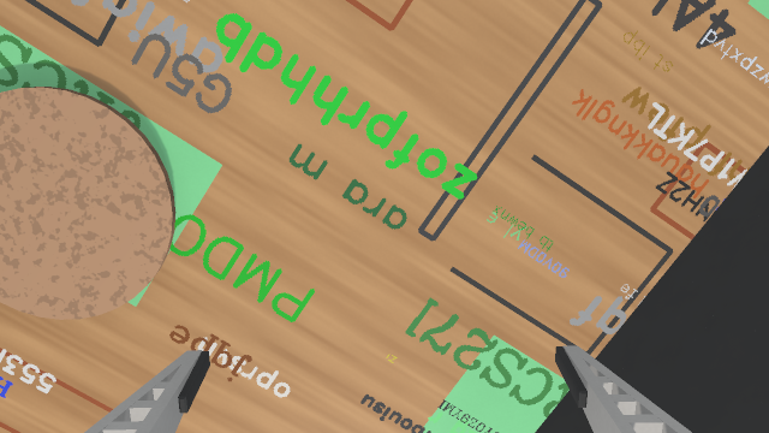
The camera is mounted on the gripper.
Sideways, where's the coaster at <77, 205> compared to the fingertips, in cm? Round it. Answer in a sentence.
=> I need to move sideways to line up with the coaster at <77, 205>, and the move is 11 cm left.
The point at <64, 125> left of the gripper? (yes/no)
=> yes
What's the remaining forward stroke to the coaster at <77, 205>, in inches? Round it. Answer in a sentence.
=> Along where the gripper points, the separation between its tips and the coaster at <77, 205> is 3 in.
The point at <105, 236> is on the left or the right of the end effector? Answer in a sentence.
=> The lateral correction needed for the point at <105, 236> is to the left.
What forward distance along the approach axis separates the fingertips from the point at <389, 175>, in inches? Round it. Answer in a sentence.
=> For the fingertips to be even with the point at <389, 175>, the arm must advance 3 in.
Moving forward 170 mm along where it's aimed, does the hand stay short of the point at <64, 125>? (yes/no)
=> no
